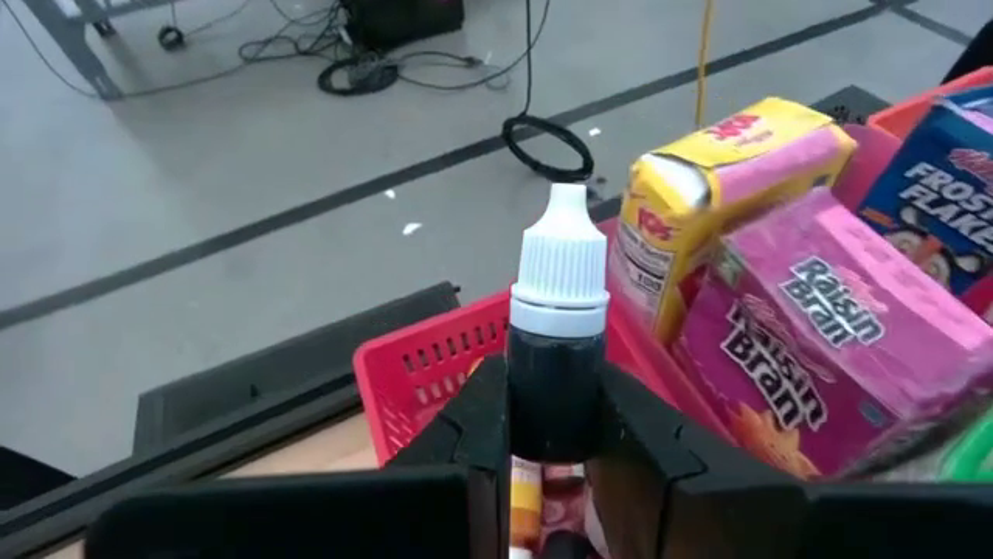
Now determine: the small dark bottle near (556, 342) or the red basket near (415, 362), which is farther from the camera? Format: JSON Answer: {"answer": "red basket"}
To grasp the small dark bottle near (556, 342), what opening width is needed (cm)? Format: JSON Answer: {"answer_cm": 1.5}
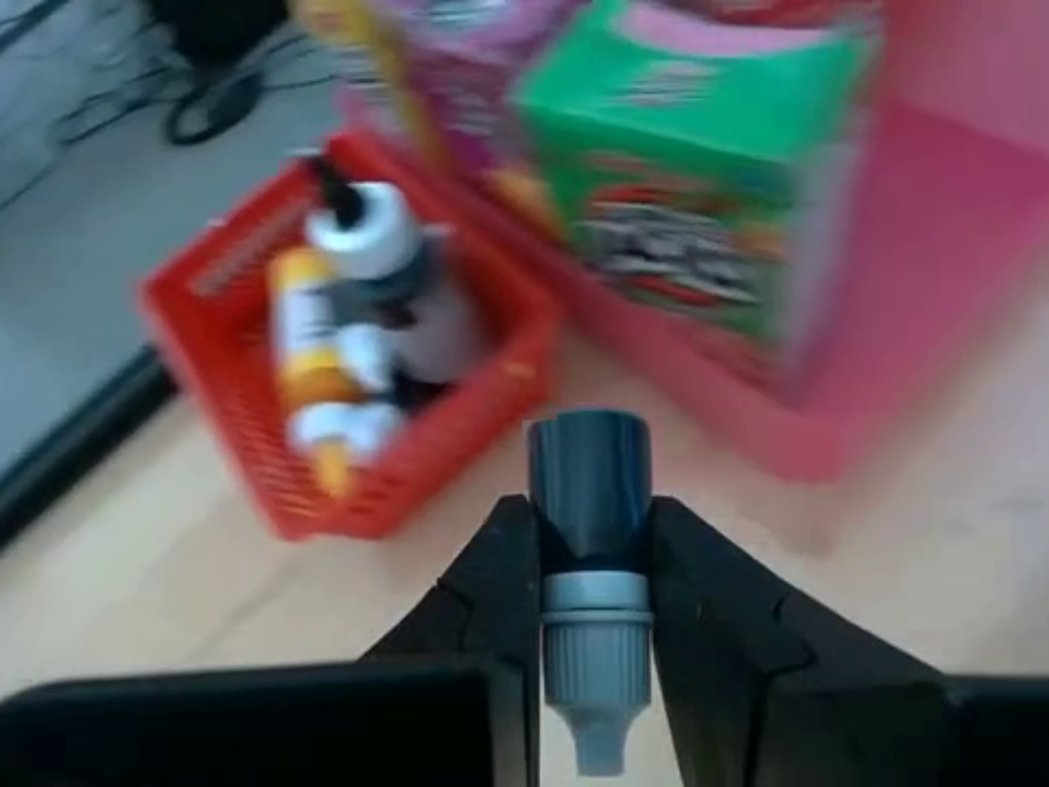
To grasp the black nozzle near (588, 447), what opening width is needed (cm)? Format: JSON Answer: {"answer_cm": 1.7}
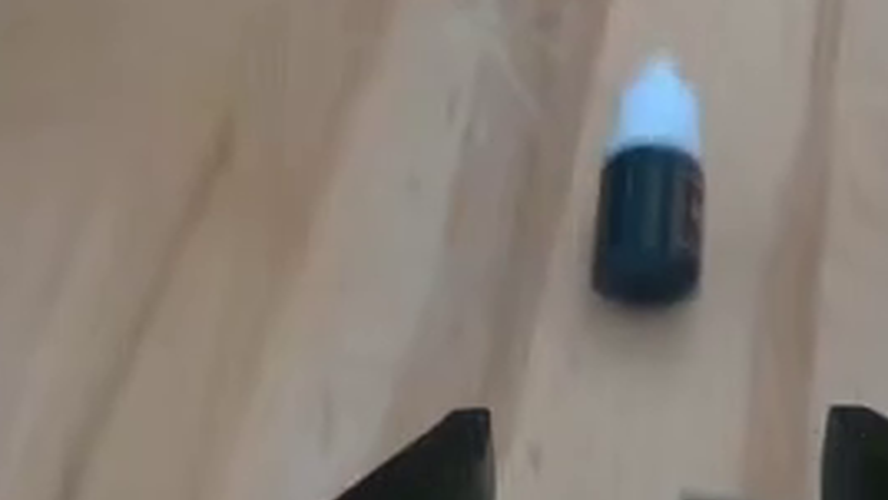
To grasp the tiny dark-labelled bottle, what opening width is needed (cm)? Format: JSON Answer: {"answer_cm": 1.8}
